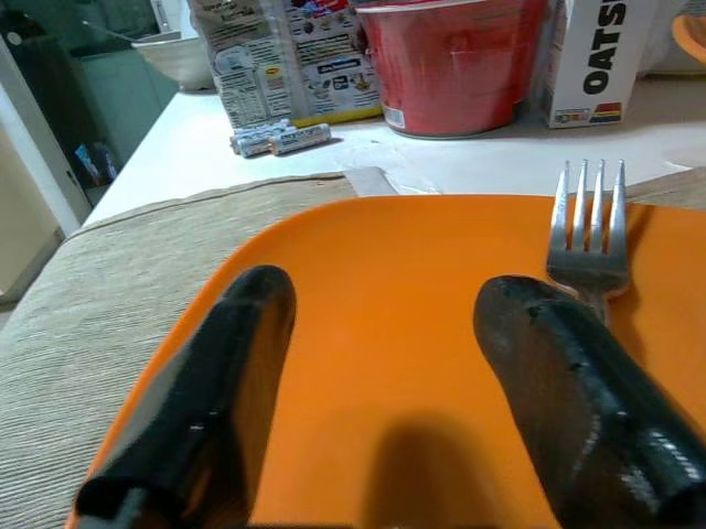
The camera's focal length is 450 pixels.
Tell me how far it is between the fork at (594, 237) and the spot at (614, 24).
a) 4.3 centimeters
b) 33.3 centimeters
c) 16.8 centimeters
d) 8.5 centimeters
c) 16.8 centimeters
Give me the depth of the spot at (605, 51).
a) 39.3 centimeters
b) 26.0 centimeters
b) 26.0 centimeters
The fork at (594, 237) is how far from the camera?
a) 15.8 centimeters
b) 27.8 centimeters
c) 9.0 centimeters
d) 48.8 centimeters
a) 15.8 centimeters
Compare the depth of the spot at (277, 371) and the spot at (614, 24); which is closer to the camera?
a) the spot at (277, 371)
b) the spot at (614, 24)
a) the spot at (277, 371)
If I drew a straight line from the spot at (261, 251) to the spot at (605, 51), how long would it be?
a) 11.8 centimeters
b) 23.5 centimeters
b) 23.5 centimeters
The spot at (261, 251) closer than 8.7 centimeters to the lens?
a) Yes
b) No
b) No
